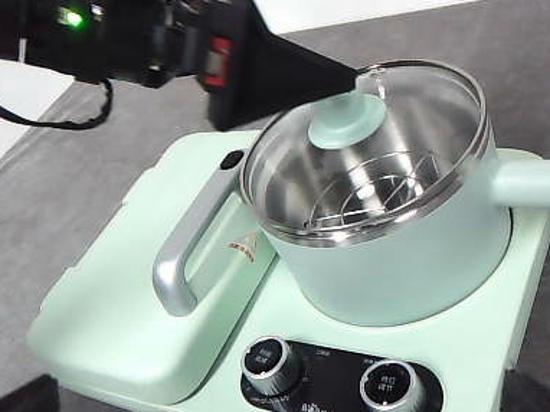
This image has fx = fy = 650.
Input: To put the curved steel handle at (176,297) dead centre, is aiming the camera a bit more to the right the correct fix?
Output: no
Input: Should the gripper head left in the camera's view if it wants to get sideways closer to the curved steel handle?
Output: yes
